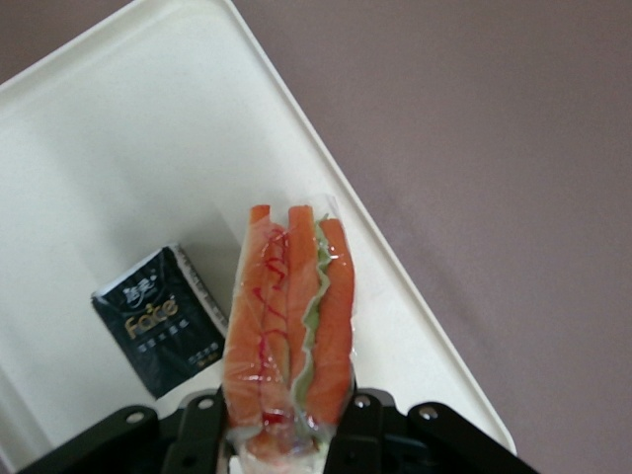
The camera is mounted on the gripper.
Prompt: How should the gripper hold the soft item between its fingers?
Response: Gently, without squashing it

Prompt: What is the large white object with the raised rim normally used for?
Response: Holding or carrying items

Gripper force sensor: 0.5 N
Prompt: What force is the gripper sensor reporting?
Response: The gripper force sensor reads 0.5 N.

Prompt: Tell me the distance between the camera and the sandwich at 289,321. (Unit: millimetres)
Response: 129

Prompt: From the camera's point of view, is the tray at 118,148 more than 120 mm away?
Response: yes

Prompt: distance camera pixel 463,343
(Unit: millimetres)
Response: 247

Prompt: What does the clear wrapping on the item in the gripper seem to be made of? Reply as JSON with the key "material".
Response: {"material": "plastic"}

